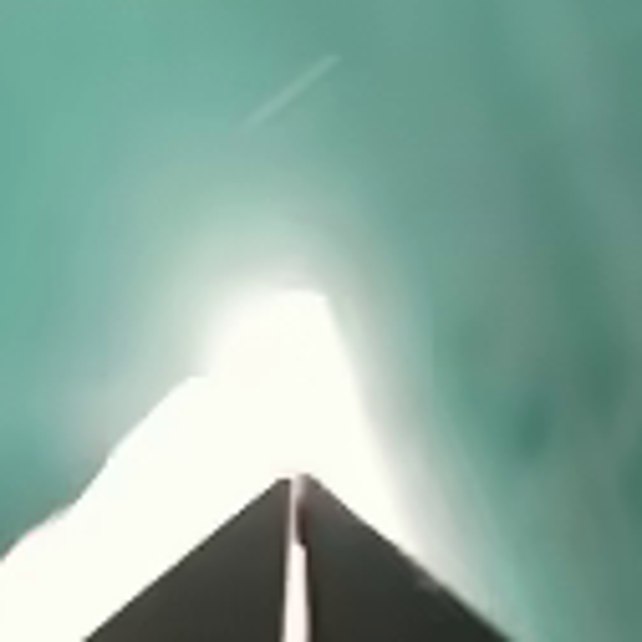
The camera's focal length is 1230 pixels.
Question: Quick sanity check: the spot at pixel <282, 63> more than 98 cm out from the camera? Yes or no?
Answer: No.

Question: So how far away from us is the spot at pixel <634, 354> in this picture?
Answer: Approximately 43.0 cm.

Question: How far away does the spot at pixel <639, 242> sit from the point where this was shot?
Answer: Approximately 43.5 cm.

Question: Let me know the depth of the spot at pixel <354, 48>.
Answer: Approximately 44.5 cm.

